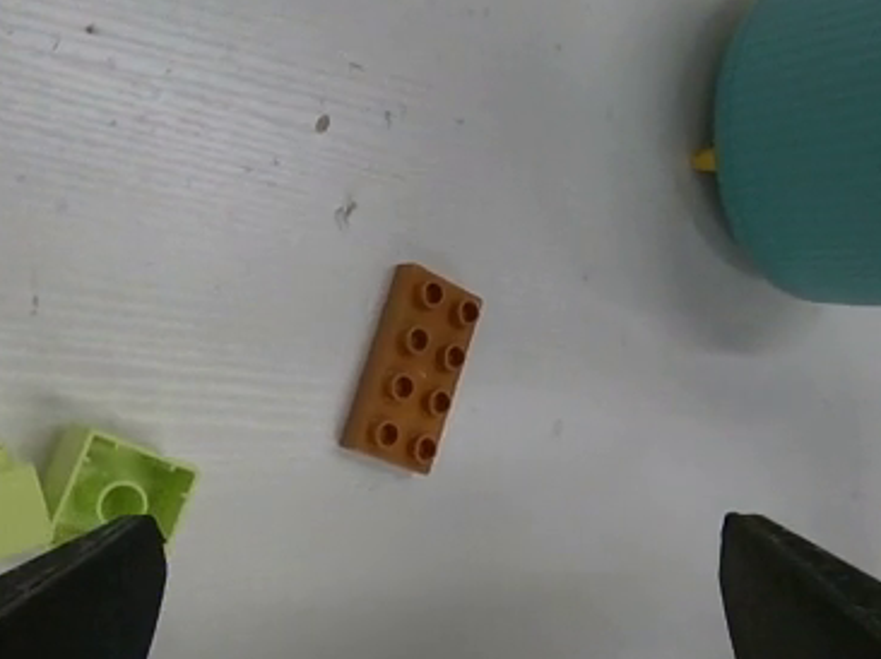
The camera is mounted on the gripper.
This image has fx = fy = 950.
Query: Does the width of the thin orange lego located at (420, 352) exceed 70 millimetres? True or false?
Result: false
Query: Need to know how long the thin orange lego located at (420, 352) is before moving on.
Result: 62 millimetres
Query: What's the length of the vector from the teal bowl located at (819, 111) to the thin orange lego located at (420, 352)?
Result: 173 millimetres
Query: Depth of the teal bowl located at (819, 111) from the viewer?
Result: 339 millimetres
